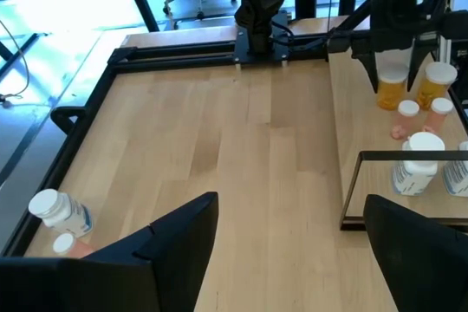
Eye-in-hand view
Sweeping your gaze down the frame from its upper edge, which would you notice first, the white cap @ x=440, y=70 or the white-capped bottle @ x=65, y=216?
The white cap
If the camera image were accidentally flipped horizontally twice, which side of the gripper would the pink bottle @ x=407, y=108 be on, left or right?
Right
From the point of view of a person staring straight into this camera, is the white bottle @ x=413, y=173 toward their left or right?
Left
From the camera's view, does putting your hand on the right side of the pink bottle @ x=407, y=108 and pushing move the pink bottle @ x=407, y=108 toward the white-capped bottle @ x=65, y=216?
Yes
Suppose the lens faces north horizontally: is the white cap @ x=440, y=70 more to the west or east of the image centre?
East
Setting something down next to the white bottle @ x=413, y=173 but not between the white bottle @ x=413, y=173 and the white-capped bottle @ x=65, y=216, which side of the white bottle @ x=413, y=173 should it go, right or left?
Right
